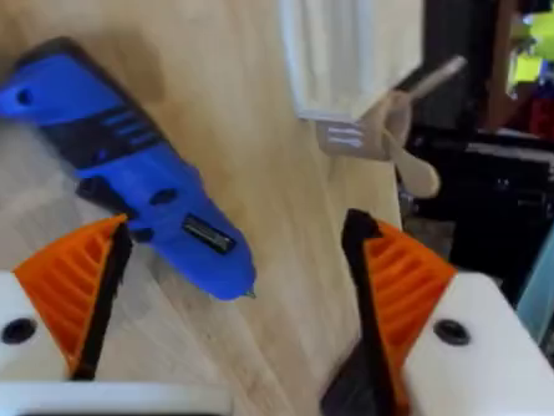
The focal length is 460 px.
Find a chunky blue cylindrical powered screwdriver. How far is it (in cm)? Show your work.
Pixel: (126, 187)
Edges: (105, 207), (170, 143)
Span in pixels = √((170 - 105)² + (207 - 143)²) = 91 px
True span ≈ 4.6 cm
Depth = focal length · true span / span in pixels = 460 · 4.6 / 91 = 23.3 cm
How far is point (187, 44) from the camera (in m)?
0.28
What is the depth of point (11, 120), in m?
0.22
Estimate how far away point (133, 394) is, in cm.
9.8
